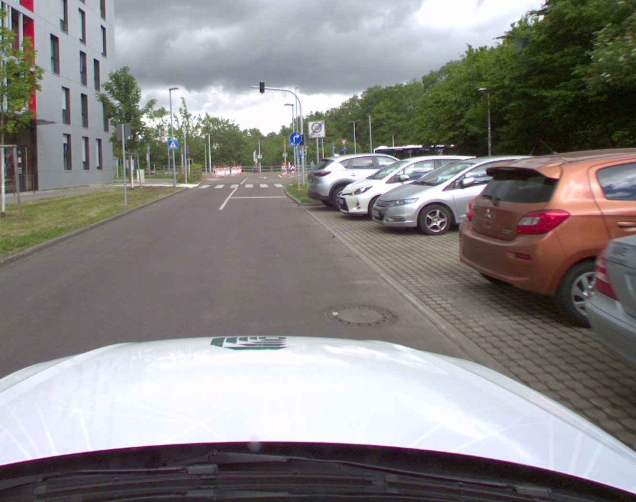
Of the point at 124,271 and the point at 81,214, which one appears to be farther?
the point at 81,214

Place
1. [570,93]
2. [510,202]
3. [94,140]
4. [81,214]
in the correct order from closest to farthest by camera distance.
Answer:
[510,202]
[81,214]
[570,93]
[94,140]

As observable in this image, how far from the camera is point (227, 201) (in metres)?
18.6

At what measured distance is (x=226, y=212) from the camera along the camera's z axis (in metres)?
14.6

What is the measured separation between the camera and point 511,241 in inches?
181

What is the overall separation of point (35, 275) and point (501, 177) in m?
6.02

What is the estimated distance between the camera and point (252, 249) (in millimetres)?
8210

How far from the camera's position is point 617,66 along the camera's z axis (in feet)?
39.5

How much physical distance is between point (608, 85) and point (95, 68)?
97.4ft

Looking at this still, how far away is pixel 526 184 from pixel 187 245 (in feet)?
19.1

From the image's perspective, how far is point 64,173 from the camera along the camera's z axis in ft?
82.3

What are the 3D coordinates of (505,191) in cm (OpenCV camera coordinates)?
(184, -63, 500)

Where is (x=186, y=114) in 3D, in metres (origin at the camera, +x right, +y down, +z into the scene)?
(-11.35, -11.47, 37.22)

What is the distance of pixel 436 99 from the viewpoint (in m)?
23.1

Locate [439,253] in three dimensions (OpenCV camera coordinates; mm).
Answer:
(1765, -9, 7533)

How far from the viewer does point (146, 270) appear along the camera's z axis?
21.6 feet

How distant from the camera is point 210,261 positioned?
727cm

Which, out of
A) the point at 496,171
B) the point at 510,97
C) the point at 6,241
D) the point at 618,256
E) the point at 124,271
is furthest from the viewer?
the point at 510,97

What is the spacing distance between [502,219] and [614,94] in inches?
492

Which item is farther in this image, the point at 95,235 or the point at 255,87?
the point at 255,87

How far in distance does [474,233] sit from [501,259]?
1.80 feet

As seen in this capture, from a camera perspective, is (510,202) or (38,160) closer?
(510,202)

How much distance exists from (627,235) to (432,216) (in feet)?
20.7
